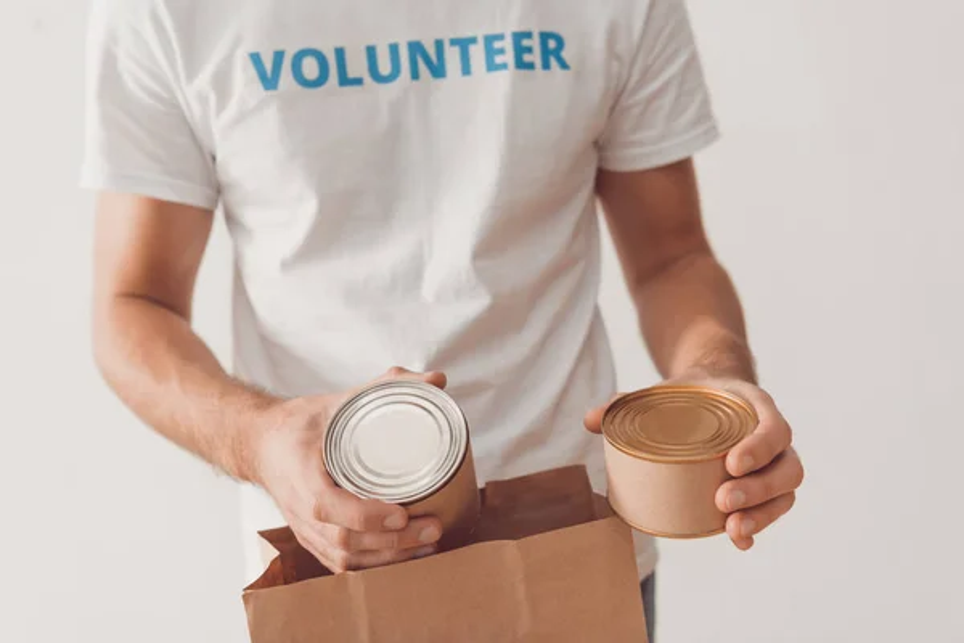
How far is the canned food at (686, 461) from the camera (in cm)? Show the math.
Edges: (601, 424), (758, 424)
Physical size ≈ 9.9 cm
Size in the image = 758 - 601 = 157 px
Focal length ≈ 980 px
Depth = focal length · physical size / size in the image = 980 · 9.9 / 157 = 61.8 cm
